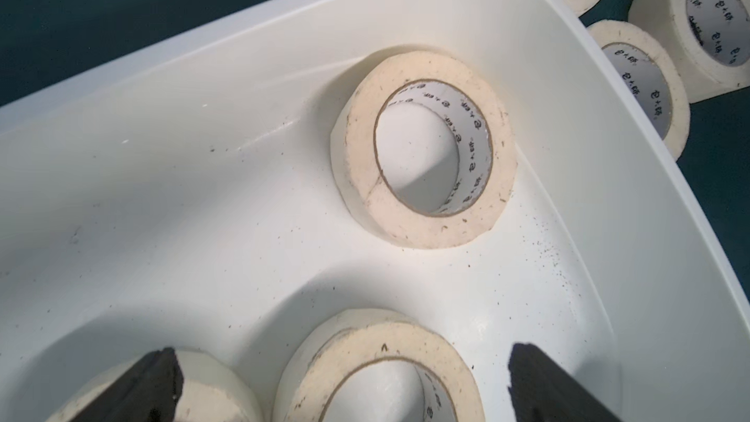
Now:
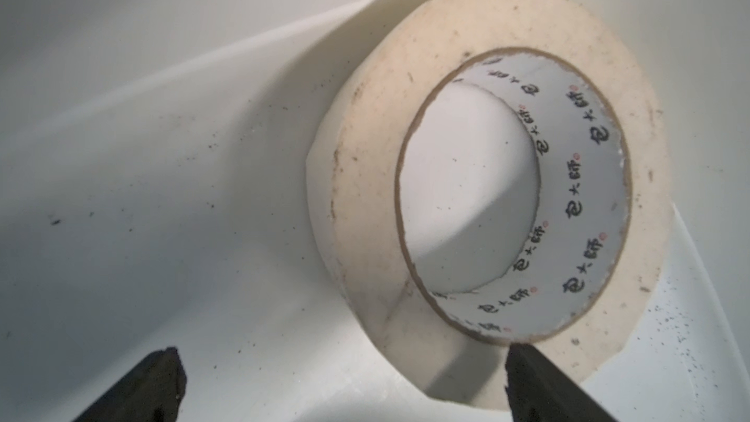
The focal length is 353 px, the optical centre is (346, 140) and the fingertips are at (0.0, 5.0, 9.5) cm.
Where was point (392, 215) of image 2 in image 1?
[372, 146]
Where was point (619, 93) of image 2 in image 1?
[483, 103]
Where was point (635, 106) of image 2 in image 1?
[493, 109]
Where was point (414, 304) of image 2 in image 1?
[382, 188]
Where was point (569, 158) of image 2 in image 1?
[469, 141]
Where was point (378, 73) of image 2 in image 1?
[367, 85]
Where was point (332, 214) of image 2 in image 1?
[345, 142]
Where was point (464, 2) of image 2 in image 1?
[406, 58]
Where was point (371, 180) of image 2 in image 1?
[362, 129]
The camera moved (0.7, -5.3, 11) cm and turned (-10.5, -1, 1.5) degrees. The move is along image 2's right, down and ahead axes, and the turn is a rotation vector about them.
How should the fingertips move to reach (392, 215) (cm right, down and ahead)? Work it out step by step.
In image 1: (372, 146)
Lens distortion: small
Without the rotation = (372, 146) rotated by (10.5, 1, -1.5) degrees = (378, 80)
Disparity in y = 80 - 215 = -135 px
Pixels from centre = 80 - 140 = -60 px
Depth = (focal length * move down - pixels from centre * move ahead) / disparity = (353 * (-5.3) - (-60) * 11) / (-135) = (-1870.9 - (-660)) / (-135) = -1210.9 / (-135) = 9.0 cm
Right of the camera = (x - centre x) * depth / focal length = (392 - 346) * 9.0 / 353 = 1.2 cm
Down from the camera = (y - centre y) * depth / focal length = (215 - 140) * 9.0 / 353 = 1.9 cm
Offset = (right, down, depth) - fingertips = (1.2, 1.9, 9.0) - (0.0, 5.0, 9.5) = (1.2, -3.1, -0.5) cm
Between the fingers? no
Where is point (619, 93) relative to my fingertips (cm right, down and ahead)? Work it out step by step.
In image 1: (483, 103)
Lens distortion: small
Without the rotation = (483, 103) rotated by (10.5, 1, -1.5) degrees = (494, 31)
Disparity in x = 494 - 619 = -125 px
Pixels from centre = 494 - 346 = 148 px
Depth = (focal length * move right - pixels from centre * move ahead) / disparity = (353 * 0.7 - 148 * 11) / (-125) = (247.1 - 1628) / (-125) = -1380.9 / (-125) = 11.0 cm
Right of the camera = (x - centre x) * depth / focal length = (619 - 346) * 11.0 / 353 = 8.5 cm
Down from the camera = (y - centre y) * depth / focal length = (93 - 140) * 11.0 / 353 = -1.5 cm
Offset = (right, down, depth) - fingertips = (8.5, -1.5, 11.0) - (0.0, 5.0, 9.5) = (8.5, -6.5, 1.5) cm
Between the fingers? no
